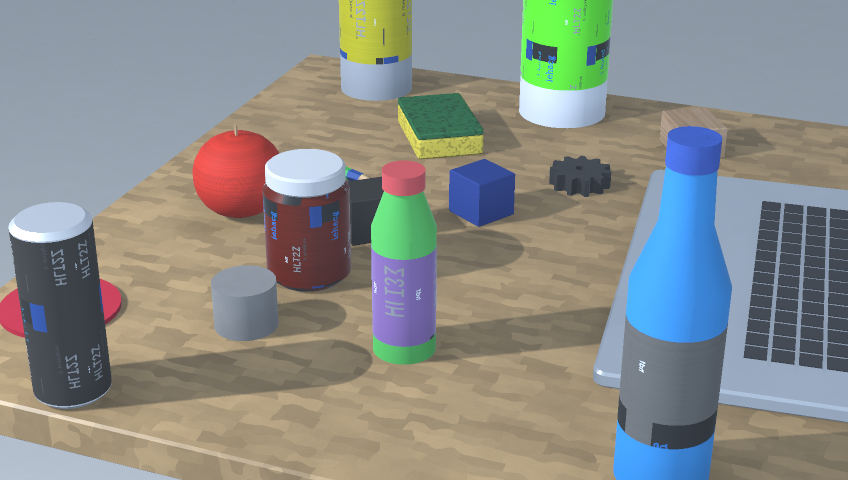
> Say the depth of the jar at column 307, row 219. [millimeters] Answer in JSON.
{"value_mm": 1043}
> Say the depth of the gear at column 580, row 176. [millimeters] Answer in JSON.
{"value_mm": 1234}
> Say the depth of the bottle at column 676, row 324. [millimeters] Answer in JSON.
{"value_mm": 789}
> Say the depth of the cylinder at column 244, row 303. [millimeters] Answer in JSON.
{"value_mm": 998}
> Say the depth of the spot at pixel column 807, row 62. [millimeters] Answer in JSON.
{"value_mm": 4299}
> Say the depth of the spot at pixel column 839, row 50. [millimeters] Answer in JSON.
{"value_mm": 4399}
> how far is it the cylinder at column 244, row 303 to the bottle at column 676, row 324
[millimeters] Answer in JSON.
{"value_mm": 346}
> How far off is the spot at pixel column 571, row 73 from whoever took this picture? [millimeters] Answer in JSON.
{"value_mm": 1348}
